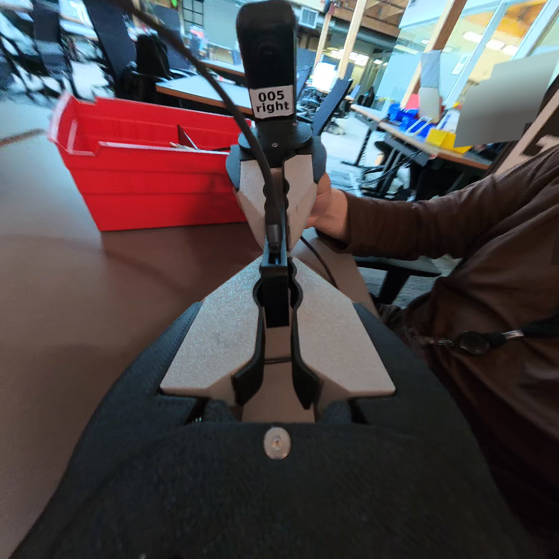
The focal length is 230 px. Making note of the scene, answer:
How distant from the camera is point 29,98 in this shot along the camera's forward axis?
2726 millimetres

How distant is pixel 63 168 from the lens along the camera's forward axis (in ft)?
1.26

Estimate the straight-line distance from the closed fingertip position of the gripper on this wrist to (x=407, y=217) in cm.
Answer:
32.8

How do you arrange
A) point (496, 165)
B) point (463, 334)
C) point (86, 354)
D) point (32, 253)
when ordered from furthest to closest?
point (496, 165) > point (463, 334) > point (32, 253) > point (86, 354)

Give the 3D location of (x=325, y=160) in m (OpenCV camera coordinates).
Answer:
(0.040, -0.103, 0.203)

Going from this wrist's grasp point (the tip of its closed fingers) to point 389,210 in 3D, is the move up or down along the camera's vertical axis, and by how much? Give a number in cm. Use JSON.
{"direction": "up", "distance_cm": 9.6}

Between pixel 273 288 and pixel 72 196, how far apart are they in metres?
0.39

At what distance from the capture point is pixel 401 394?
63 millimetres

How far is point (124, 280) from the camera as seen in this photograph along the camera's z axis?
24.1 centimetres

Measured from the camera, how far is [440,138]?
186.4 centimetres

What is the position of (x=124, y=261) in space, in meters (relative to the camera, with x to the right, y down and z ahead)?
(-0.172, -0.020, 0.260)

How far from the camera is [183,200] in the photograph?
0.30 m

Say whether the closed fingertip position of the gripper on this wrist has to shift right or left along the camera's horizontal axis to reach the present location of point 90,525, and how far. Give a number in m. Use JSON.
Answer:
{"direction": "left", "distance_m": 0.031}

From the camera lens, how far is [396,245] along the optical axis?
397 mm

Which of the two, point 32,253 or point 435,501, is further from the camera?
point 32,253

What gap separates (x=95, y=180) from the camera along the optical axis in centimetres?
24.0

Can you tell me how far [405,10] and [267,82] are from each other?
770.7 centimetres

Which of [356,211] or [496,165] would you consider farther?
[496,165]

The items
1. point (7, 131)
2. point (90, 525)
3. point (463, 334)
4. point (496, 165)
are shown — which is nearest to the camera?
point (90, 525)

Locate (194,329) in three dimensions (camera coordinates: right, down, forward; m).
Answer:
(-0.030, 0.018, 0.083)

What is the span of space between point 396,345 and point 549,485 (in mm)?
358

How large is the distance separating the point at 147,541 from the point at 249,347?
0.147 ft

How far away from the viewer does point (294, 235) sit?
17.1 centimetres

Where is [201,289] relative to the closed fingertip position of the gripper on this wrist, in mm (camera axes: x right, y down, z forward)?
(-84, 26, 101)

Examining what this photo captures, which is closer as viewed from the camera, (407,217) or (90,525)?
(90,525)

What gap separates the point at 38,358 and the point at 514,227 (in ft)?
1.76

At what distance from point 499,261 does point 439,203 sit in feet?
0.42
